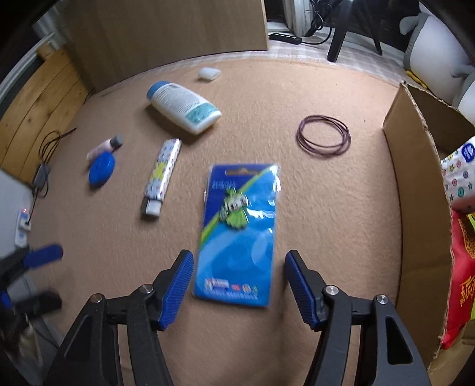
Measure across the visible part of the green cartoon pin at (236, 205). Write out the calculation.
Actual span ≈ 2.7 cm
Endpoints: (230, 226), (241, 193)
Apparent span = √((241 - 230)² + (226 - 193)²) = 35 px
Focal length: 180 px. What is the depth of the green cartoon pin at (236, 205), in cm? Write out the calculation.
Distance from the camera = focal length · actual span / apparent span = 180 · 2.7 / 35 = 13.9 cm
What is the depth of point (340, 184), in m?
0.13
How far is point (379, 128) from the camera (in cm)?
14.0
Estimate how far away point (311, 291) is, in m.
0.07
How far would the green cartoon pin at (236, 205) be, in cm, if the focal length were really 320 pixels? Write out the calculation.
Distance from the camera = focal length · actual span / apparent span = 320 · 2.7 / 35 = 24.7 cm
